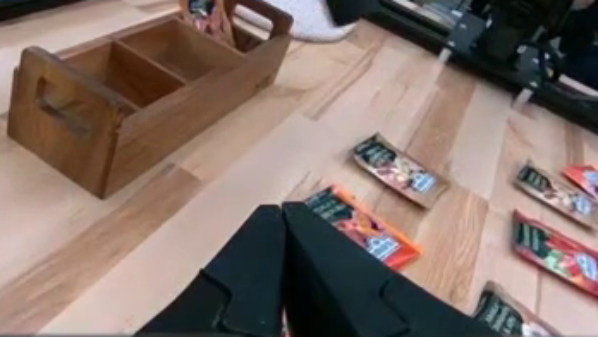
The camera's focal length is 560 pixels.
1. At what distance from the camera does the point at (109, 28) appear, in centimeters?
47.4
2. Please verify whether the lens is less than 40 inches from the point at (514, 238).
yes
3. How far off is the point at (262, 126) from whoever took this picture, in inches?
17.5
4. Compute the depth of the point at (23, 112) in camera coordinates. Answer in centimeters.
31.0
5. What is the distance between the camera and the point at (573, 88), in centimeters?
76.6
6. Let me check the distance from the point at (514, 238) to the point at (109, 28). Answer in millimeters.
376
